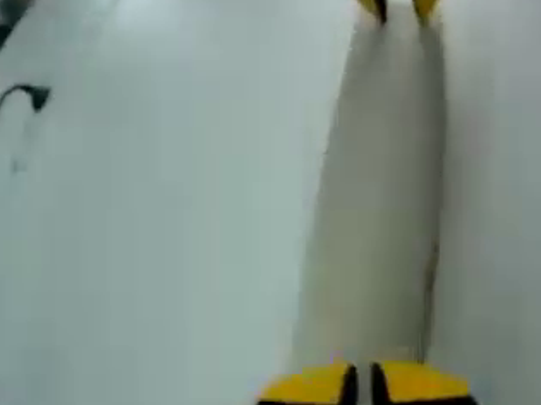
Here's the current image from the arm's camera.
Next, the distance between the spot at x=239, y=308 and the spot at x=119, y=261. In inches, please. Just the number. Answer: 4.2
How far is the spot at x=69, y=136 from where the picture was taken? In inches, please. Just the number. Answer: 13.1
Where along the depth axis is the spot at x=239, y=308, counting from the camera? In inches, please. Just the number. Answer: 7.6
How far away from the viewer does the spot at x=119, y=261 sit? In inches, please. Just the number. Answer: 9.5
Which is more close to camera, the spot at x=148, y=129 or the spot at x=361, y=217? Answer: spot at x=361, y=217
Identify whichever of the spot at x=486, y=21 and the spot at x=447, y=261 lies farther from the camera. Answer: spot at x=486, y=21
